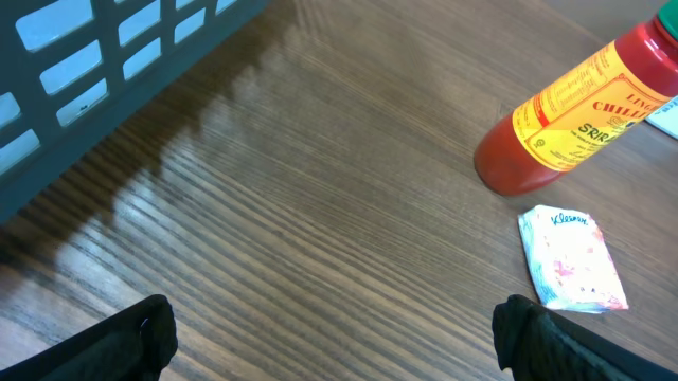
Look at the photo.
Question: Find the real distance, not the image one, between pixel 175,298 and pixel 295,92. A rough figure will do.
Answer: 7 in

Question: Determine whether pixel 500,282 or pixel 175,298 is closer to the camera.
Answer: Pixel 175,298

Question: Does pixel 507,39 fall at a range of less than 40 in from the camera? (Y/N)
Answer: Y

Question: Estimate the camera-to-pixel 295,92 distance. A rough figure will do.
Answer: 10 in

